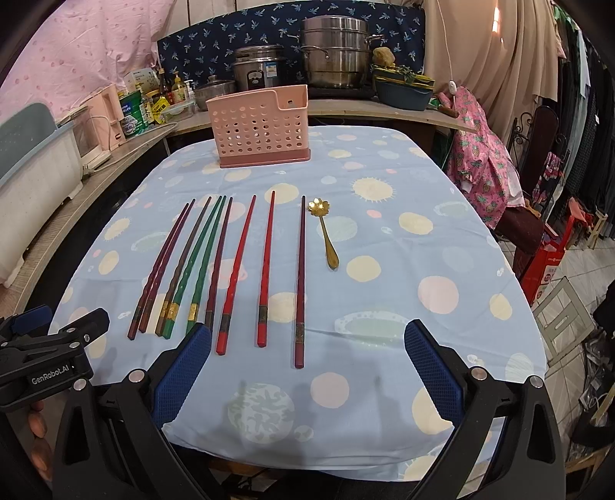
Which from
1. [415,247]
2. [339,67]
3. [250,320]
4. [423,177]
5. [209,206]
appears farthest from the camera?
[339,67]

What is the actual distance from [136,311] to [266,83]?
0.975 m

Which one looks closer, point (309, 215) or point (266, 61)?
point (309, 215)

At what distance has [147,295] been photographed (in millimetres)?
233

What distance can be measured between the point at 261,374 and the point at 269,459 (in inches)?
2.83

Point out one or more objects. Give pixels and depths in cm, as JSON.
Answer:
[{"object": "empty pink holder", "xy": [261, 131], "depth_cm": 38.3}, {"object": "small gold spoon", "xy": [326, 231], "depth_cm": 28.7}, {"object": "cloth-covered bench", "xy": [423, 269], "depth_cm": 23.5}]

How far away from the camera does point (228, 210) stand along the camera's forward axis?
32.7 centimetres

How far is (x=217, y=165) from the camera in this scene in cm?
45.0

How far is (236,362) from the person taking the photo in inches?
7.15

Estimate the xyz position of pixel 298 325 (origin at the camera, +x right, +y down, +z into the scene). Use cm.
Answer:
(-0.9, 5.7, 19.9)

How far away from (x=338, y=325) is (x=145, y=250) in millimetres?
285

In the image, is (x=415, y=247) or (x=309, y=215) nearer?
(x=415, y=247)

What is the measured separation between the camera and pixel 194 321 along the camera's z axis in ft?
0.680

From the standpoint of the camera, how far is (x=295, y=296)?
22.7 centimetres

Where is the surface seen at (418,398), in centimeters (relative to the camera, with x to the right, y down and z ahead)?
(8.6, 11.0, 15.0)

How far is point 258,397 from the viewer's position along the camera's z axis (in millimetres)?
160

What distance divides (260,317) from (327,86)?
90.2cm

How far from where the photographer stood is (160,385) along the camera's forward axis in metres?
0.061
